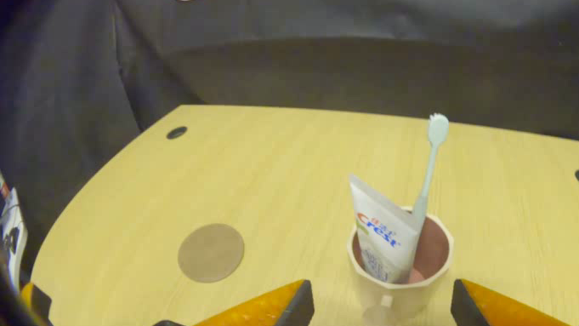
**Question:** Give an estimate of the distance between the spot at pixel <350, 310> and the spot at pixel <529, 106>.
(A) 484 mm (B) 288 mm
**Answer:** A

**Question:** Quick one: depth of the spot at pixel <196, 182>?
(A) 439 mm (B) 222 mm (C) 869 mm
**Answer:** A

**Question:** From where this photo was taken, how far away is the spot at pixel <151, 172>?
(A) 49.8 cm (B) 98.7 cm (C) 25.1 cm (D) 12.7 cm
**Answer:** A

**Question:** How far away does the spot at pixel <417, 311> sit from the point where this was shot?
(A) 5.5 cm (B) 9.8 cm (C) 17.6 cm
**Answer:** C

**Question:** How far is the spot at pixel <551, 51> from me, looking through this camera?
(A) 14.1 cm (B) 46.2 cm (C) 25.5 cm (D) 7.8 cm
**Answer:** C

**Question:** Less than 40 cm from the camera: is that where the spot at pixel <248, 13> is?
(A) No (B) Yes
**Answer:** A

